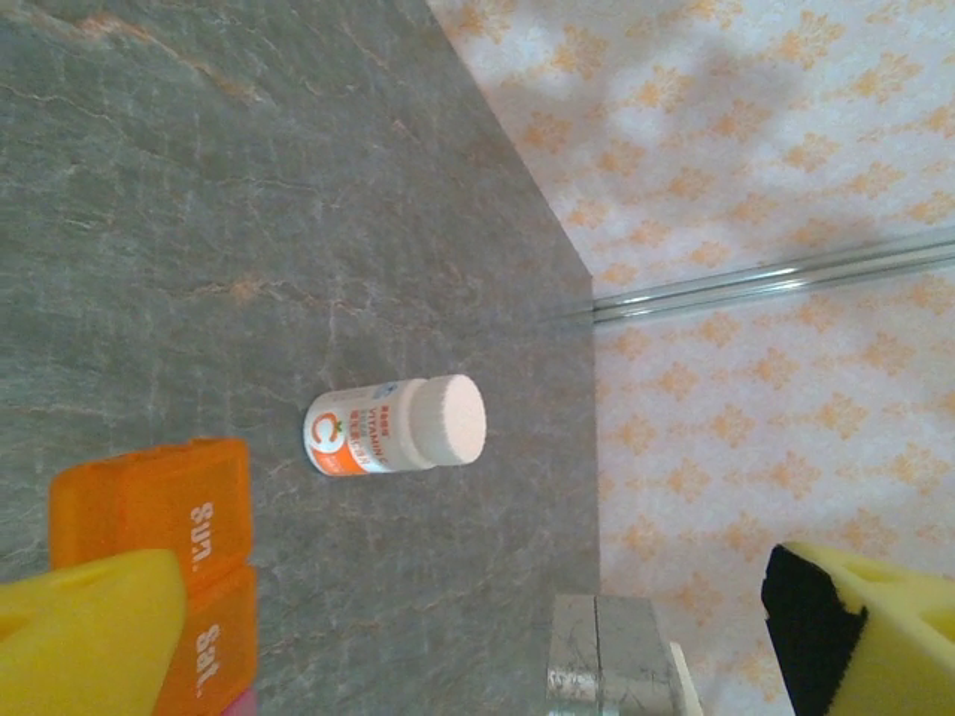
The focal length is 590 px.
In the wrist camera's frame, what's the left/right, up/down and forward/back translation from the small white bottle seen at (415, 424) to the ribbed white cap seen at (449, 421)? Give it in centimetres.
=> right 1.5 centimetres, up 0.2 centimetres, back 0.3 centimetres
Does the small white bottle exceed the width that fits between gripper fingers opened to 3 centimetres?
=> yes
